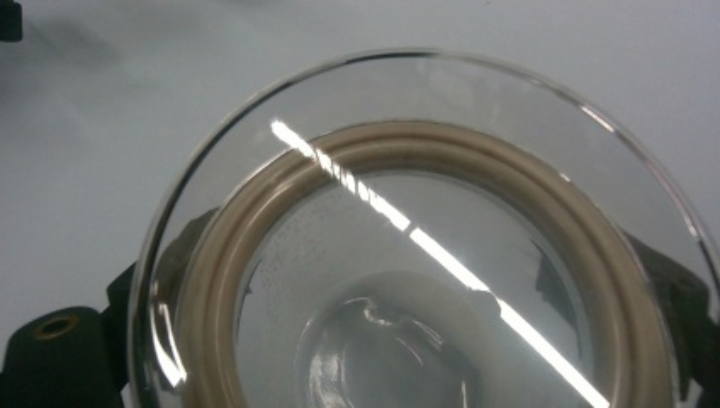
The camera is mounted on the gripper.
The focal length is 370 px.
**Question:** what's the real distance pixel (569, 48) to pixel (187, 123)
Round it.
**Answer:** The distance is about 26 cm.

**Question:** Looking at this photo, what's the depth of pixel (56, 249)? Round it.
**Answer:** 18 cm from the camera.

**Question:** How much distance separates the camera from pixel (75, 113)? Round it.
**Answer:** Maybe 24 cm.

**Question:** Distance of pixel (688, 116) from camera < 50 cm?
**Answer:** Yes.

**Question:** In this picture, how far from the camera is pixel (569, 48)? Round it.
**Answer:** Roughly 25 cm.

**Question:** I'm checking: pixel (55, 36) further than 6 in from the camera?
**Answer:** Yes.

